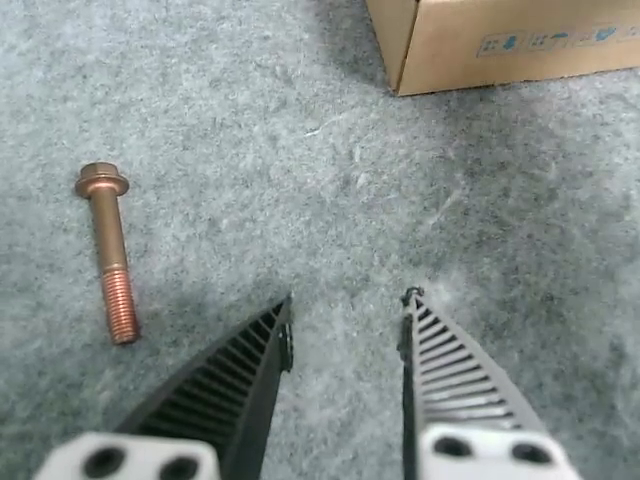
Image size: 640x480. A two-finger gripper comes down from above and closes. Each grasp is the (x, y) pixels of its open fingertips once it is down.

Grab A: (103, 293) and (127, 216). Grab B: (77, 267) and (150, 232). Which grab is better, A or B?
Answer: B

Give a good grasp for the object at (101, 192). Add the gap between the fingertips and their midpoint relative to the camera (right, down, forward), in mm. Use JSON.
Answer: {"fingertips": [[73, 268], [157, 239]], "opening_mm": 33, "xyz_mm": [-81, 6, 181]}

